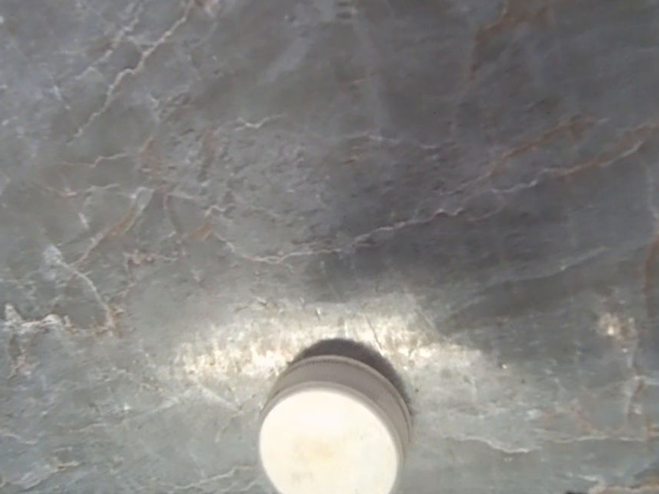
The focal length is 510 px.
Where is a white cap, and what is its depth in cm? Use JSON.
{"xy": [333, 422], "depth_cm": 12.8}
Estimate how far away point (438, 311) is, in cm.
12.7
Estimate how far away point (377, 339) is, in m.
0.132
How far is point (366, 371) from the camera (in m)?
0.134
